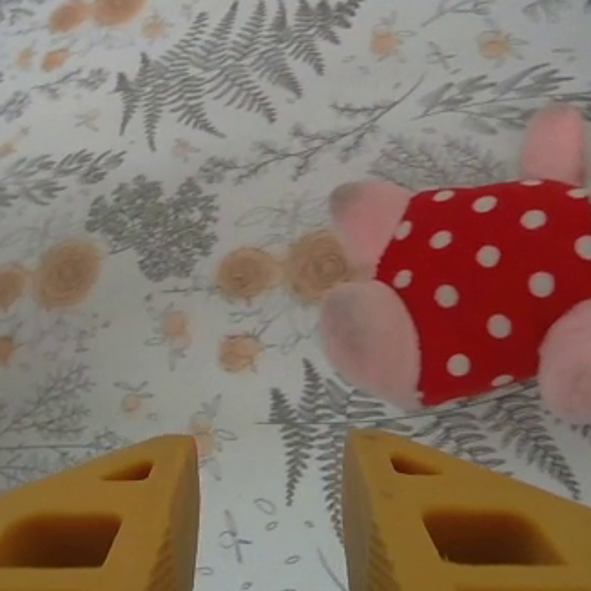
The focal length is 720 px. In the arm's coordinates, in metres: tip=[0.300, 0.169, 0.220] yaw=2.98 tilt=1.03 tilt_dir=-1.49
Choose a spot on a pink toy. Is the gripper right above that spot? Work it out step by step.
Pink toy: pixel (537, 278)
Where the gripper would land: (479, 563)
Gap right in the picture ≈ 0.039 m
Gap up in the picture ≈ 0.080 m
Picture right, in the arm's axes = (cos(yaw), sin(yaw)) = (cos(2.98), sin(2.98)) = (-0.987, 0.161)
Picture up, in the arm's axes = (-sin(yaw), cos(yaw)) = (-0.161, -0.987)
Move = gap right · picture right + gap up · picture up = 0.039 · (-0.987, 0.161) + 0.080 · (-0.161, -0.987) = (-0.051, -0.073) m
Goal = tip + move = (0.300, 0.169) + (-0.051, -0.073) = (0.249, 0.096) m
Length of the move = √((-0.051)² + (-0.073)²) = 0.089 m
Lined up (within 0.02 m)? 0.089 ≥ 0.02, so no
